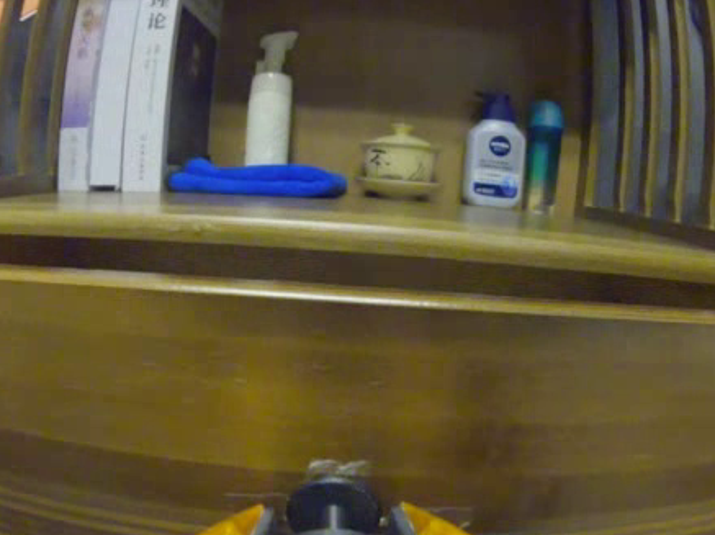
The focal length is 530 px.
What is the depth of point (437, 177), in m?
0.538
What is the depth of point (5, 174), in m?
0.330
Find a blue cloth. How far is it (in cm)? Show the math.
Pixel: (278, 177)
Edges: (176, 173), (346, 183)
Span in the image = √((346 - 176)² + (183 - 173)²) = 170 px
Real span ≈ 14.0 cm
Depth = focal length · real span / span in the image = 530 · 14.0 / 170 = 43.6 cm
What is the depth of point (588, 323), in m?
0.129
